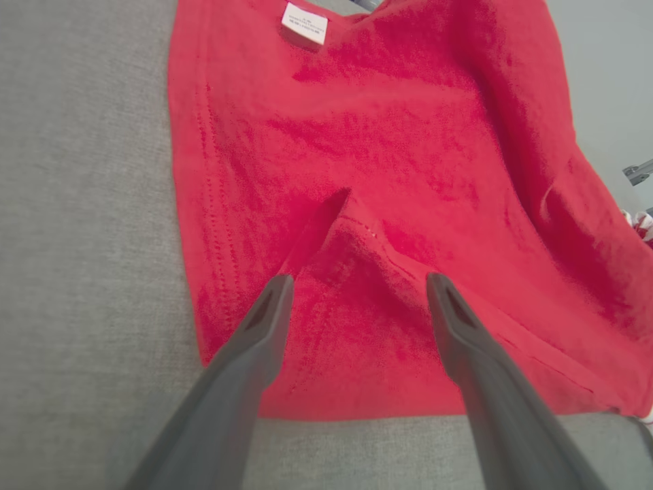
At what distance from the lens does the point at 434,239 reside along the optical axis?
17.3 cm

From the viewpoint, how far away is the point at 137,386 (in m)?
0.110

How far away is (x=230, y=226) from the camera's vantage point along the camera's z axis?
0.140 meters

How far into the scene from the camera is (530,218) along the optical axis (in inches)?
7.95

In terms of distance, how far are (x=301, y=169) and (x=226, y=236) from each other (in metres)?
0.046

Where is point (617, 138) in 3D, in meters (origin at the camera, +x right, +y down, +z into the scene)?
(0.769, -0.286, 0.797)

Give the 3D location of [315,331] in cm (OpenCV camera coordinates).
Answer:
(-0.4, 3.6, 13.8)

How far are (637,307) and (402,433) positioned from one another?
20.2 cm

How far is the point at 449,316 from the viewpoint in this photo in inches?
3.27

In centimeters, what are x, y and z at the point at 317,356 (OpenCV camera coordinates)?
(-0.3, 4.6, 13.6)

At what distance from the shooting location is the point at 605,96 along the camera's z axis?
0.687 m

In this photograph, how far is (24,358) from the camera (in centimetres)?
10.3

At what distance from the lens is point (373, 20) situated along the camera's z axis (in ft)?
0.605

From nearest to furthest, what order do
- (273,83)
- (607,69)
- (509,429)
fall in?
(509,429), (273,83), (607,69)

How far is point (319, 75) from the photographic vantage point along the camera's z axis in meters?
0.190

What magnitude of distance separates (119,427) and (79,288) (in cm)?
4.6

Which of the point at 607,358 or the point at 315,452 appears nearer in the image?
the point at 315,452

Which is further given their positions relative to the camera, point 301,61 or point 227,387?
point 301,61

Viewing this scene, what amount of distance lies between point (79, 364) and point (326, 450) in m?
0.088

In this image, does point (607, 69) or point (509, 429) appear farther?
point (607, 69)

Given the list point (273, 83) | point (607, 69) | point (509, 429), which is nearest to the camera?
point (509, 429)

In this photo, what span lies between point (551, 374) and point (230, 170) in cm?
19.4

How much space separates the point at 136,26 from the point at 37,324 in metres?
0.138
